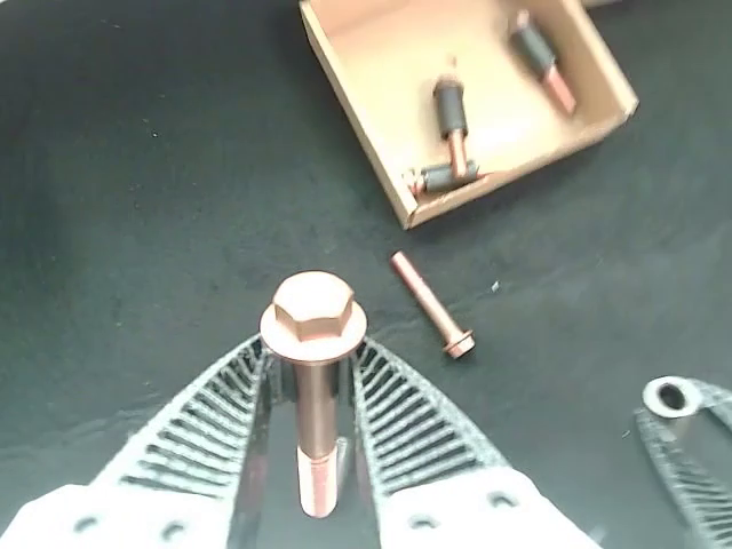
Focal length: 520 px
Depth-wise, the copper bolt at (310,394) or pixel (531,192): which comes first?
The copper bolt at (310,394), it seems.
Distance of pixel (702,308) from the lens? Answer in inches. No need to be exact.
Maybe 13 in.
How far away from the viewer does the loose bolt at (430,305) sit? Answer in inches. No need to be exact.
Roughly 12 in from the viewpoint.
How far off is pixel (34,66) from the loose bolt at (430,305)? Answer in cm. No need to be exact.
I'd say 30 cm.
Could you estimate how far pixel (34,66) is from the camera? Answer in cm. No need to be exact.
Approximately 34 cm.
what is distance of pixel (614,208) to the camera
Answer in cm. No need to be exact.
Depth: 33 cm.
